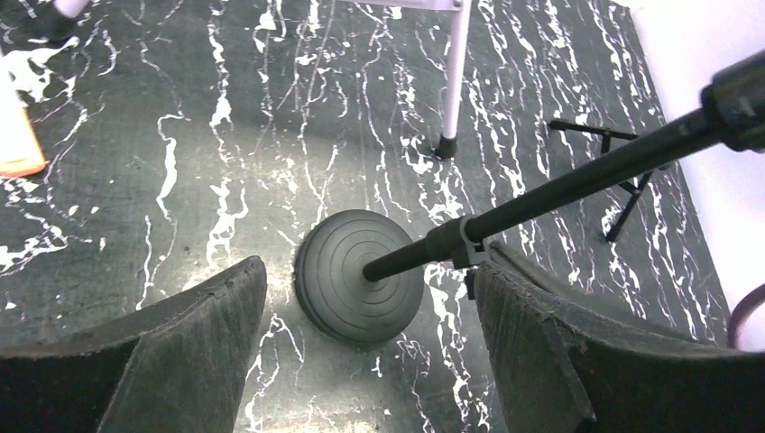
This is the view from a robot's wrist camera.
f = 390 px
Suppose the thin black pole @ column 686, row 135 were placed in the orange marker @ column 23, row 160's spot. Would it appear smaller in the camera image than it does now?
yes

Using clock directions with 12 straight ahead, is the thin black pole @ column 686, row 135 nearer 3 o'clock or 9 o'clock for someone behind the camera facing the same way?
3 o'clock

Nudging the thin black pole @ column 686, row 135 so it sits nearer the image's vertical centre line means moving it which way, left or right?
left

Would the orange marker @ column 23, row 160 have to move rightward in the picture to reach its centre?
yes

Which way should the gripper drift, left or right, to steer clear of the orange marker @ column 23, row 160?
right

